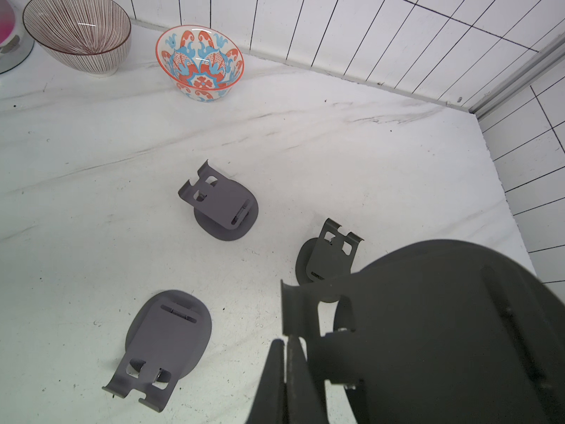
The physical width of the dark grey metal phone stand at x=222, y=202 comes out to 0.09 metres.
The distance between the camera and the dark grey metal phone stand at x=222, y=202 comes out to 0.31 metres.
